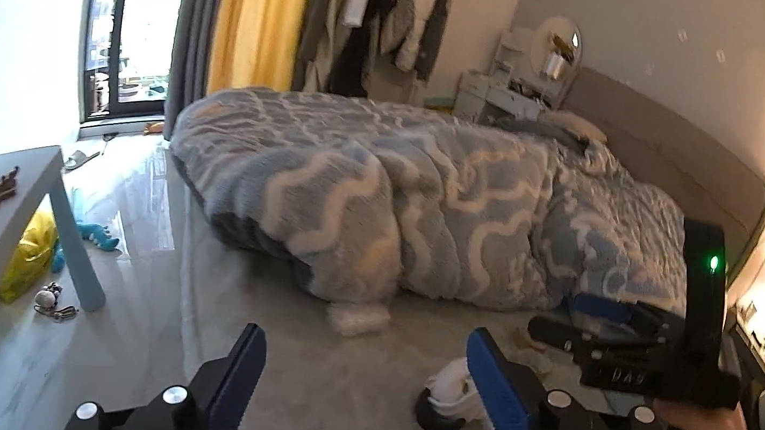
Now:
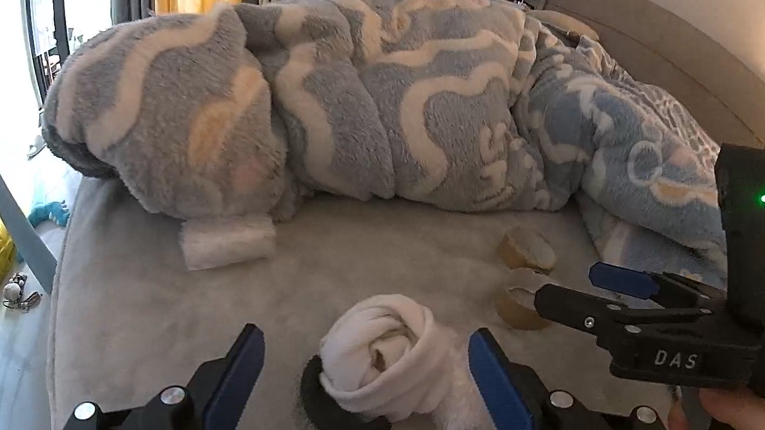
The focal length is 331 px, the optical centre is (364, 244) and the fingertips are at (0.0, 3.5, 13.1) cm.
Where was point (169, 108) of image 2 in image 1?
[356, 238]
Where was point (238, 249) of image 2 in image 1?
[370, 325]
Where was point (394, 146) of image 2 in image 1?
[463, 270]
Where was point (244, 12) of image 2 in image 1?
[385, 165]
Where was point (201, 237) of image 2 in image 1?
[348, 315]
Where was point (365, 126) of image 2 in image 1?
[450, 258]
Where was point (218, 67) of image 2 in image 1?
[382, 215]
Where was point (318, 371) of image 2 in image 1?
[427, 396]
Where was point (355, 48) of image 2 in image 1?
[443, 198]
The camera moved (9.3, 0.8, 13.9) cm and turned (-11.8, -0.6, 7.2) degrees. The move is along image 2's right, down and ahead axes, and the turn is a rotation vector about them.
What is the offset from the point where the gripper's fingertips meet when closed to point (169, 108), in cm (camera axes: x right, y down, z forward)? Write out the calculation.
In image 1: (356, 238)
Lens distortion: too large to triangulate
Estimated depth ~ 14.1 cm
Right of the camera ~ -10.2 cm
Down from the camera ~ -7.1 cm
From the fingertips = (right, down, depth) - fingertips = (-10.2, -7.1, 14.1) - (0.0, 3.5, 13.1) = (-10.2, -10.6, 1.0) cm
If I closed now, would that point be between the fingertips? no
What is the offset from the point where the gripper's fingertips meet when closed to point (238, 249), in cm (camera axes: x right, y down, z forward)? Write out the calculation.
In image 1: (370, 325)
Lens distortion: small
Corrected for the turn = (370, 325) rotated by (11.8, 0.6, -7.2) degrees = (379, 254)
Parallax in x = 379 - 238 = 141 px
Pixels from centre = 379 - 364 = 15 px
Depth = (focal length * move right - pixels from centre * move ahead) / parallax = (331 * 9.3 - 15 * 13.9) / 141 = (3078.3 - 208.5) / 141 = 2869.8 / 141 = 20.4 cm
Right of the camera ~ -8.2 cm
Down from the camera ~ 0.4 cm
From the fingertips = (right, down, depth) - fingertips = (-8.2, 0.4, 20.4) - (0.0, 3.5, 13.1) = (-8.2, -3.1, 7.3) cm
If I closed now, would that point be between the fingertips? no
